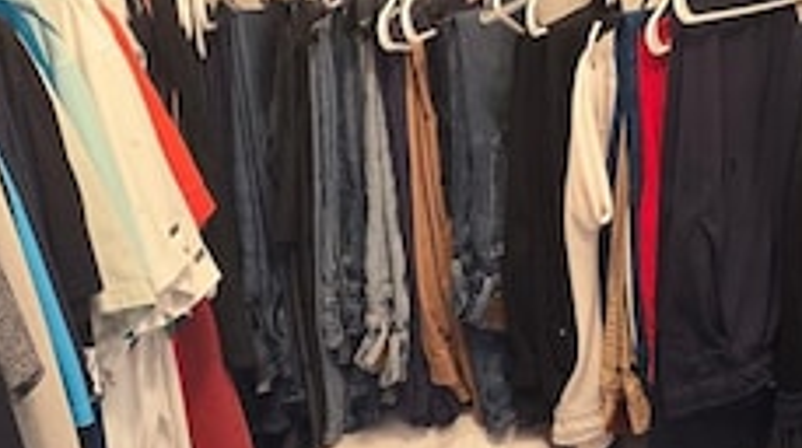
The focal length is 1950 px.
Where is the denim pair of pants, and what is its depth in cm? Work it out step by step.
Pixel: (341, 225)
Endpoints: (334, 19), (344, 432)
Size in the image = √((344 − 334)² + (432 − 19)²) = 413 px
Actual size ≈ 52.4 cm
Depth = focal length × actual size / size in the image = 1950 × 52.4 / 413 = 247.4 cm
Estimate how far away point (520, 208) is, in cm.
244.9
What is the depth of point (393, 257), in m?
2.502
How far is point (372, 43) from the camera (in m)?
2.428
